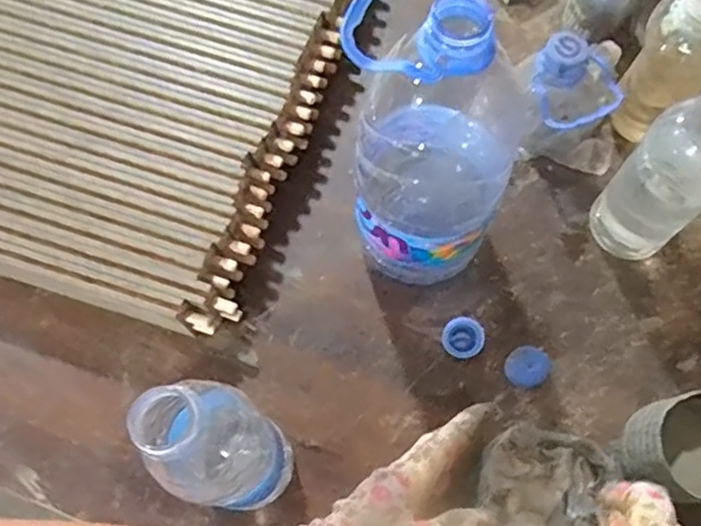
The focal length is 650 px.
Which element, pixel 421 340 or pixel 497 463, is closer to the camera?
pixel 497 463

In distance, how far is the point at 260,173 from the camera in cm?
50.9

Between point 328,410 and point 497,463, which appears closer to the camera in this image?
point 497,463

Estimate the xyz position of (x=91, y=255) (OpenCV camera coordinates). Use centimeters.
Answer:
(-18.6, -0.5, 48.3)

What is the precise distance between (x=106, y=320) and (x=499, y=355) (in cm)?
30.1

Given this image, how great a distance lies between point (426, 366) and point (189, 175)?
230mm

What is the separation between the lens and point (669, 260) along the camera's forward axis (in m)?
0.516

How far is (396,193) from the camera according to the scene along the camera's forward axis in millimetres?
408

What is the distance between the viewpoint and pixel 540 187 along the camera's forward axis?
0.542 meters

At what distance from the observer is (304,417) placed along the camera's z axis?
0.485 meters

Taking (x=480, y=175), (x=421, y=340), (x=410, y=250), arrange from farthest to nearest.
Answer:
(x=421, y=340) → (x=410, y=250) → (x=480, y=175)

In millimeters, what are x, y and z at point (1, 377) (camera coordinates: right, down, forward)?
(-260, 86, 499)

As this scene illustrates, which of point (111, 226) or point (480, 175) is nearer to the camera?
point (480, 175)

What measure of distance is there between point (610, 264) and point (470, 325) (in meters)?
0.128

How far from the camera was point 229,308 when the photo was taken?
48.2cm

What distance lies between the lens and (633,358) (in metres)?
0.492

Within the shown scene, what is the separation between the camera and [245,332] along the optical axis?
509 mm

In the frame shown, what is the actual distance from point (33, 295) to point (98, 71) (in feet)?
0.589

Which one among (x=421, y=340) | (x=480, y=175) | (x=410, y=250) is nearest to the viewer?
(x=480, y=175)

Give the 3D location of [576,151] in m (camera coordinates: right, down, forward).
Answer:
(0.190, -0.093, 0.545)

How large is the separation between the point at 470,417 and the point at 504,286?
0.137m

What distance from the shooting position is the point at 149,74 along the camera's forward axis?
0.535 meters

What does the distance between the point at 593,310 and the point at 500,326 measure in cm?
7.6
